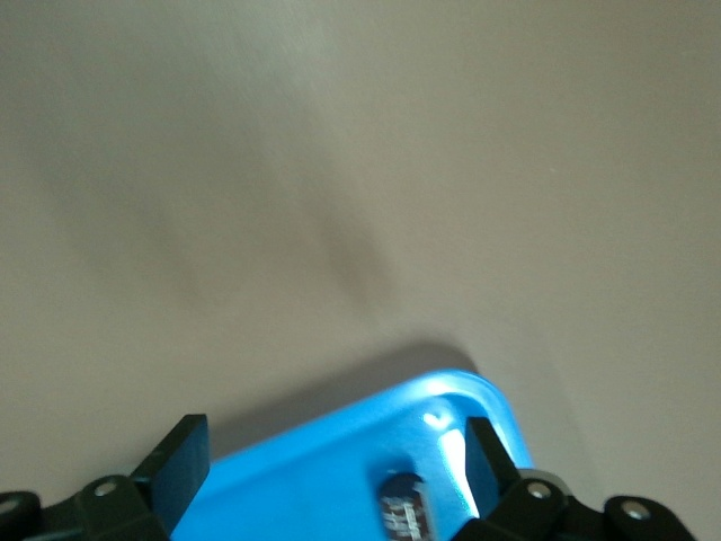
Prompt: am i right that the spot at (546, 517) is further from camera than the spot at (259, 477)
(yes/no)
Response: No

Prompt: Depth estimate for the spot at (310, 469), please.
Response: About 26.2cm

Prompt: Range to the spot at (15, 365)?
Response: About 24.7cm

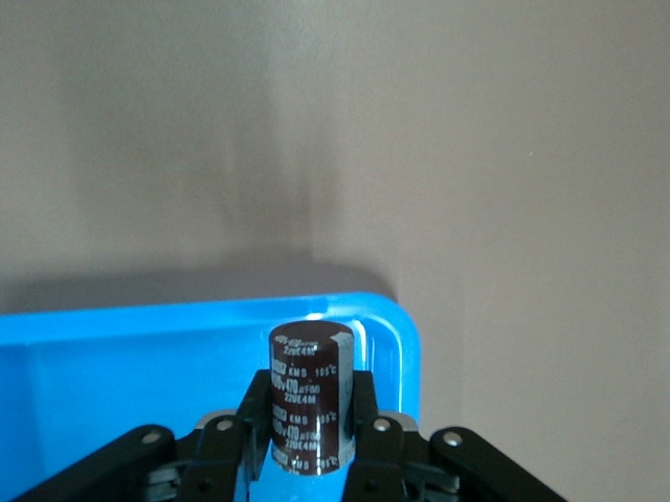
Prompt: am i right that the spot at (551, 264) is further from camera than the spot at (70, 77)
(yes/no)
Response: Yes

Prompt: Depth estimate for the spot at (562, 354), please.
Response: About 28.3cm

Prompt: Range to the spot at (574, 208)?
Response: About 26.4cm

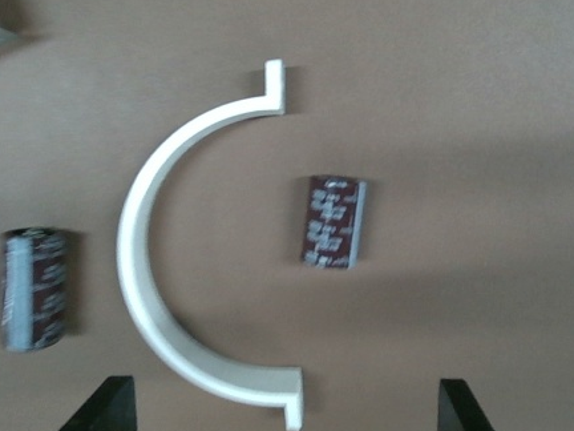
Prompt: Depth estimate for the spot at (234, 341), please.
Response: About 30.4cm

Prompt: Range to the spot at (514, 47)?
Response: About 27.2cm

